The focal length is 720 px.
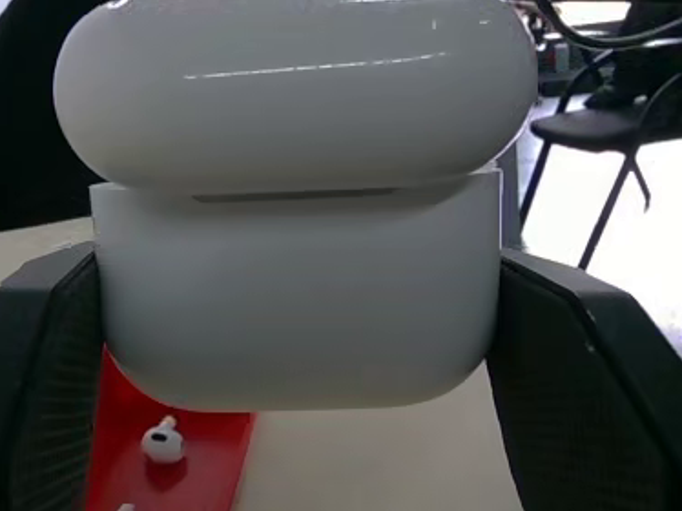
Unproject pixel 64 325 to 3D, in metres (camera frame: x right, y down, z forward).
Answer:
(-0.030, 0.008, 0.075)

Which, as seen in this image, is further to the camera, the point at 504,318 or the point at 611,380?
the point at 504,318

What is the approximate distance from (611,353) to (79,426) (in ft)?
0.185

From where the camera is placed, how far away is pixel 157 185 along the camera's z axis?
0.080 metres

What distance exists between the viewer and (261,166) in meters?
0.078

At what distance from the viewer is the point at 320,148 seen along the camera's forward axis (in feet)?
0.254

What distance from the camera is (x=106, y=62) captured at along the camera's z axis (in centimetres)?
7.5

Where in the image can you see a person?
(55, 55)

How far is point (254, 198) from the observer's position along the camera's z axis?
3.34 inches

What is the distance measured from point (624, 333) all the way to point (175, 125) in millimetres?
50

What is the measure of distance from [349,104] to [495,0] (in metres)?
0.021

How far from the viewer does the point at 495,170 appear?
3.49 inches

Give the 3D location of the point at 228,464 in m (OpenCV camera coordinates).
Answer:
(-0.051, 0.094, 0.320)

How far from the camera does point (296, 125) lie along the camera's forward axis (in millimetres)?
76

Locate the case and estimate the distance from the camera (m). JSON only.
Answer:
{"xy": [294, 219], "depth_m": 0.085}

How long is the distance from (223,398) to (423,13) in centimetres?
5.2

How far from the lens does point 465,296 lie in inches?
3.46
